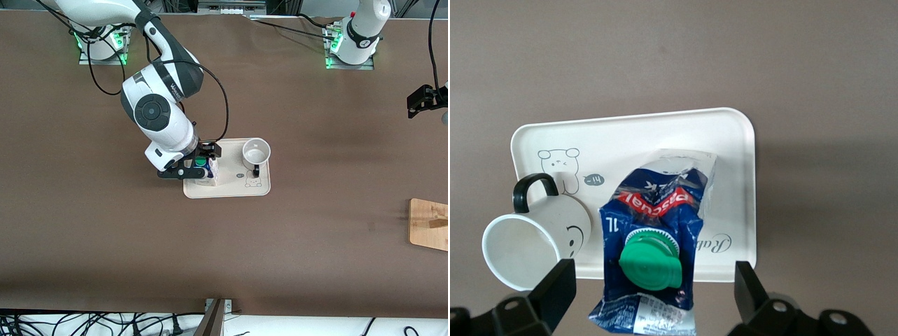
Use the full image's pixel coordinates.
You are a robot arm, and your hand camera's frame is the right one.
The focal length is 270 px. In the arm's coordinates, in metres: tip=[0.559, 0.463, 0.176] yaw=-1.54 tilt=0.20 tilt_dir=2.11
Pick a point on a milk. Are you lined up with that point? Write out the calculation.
Milk: pixel (656, 209)
Spot straight below the gripper: (658, 267)
Gap right in the image ≈ -0.001 m
Gap up in the image ≈ 0.033 m
Image right, in the arm's axes = (cos(yaw), sin(yaw)) = (cos(-1.54), sin(-1.54)) = (0.031, -1.000)
Image up, in the arm's axes = (-sin(yaw), cos(yaw)) = (1.000, 0.031)
Move = gap right × image right + gap up × image up = -0.001 × (0.031, -1.000) + 0.033 × (1.000, 0.031) = (0.033, 0.002) m
Target = tip + move = (0.559, 0.463) + (0.033, 0.002) = (0.592, 0.465) m
Distance to move = √(0.033² + 0.002²) = 0.033 m
Lined up (within 0.02 m)? 0.033 ≥ 0.02, so no
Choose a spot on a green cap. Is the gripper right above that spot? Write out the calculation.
Green cap: pixel (652, 263)
Spot straight below the gripper: (658, 267)
Gap right in the image ≈ 0.002 m
Gap up in the image ≈ 0.015 m
Image right, in the arm's axes = (cos(yaw), sin(yaw)) = (cos(-1.54), sin(-1.54)) = (0.031, -1.000)
Image up, in the arm's axes = (-sin(yaw), cos(yaw)) = (1.000, 0.031)
Move = gap right × image right + gap up × image up = 0.002 × (0.031, -1.000) + 0.015 × (1.000, 0.031) = (0.015, -0.002) m
Target = tip + move = (0.559, 0.463) + (0.015, -0.002) = (0.574, 0.461) m
Distance to move = √(0.015² + (-0.002)²) = 0.015 m
Lined up (within 0.02 m)? 0.015 < 0.02, so yes
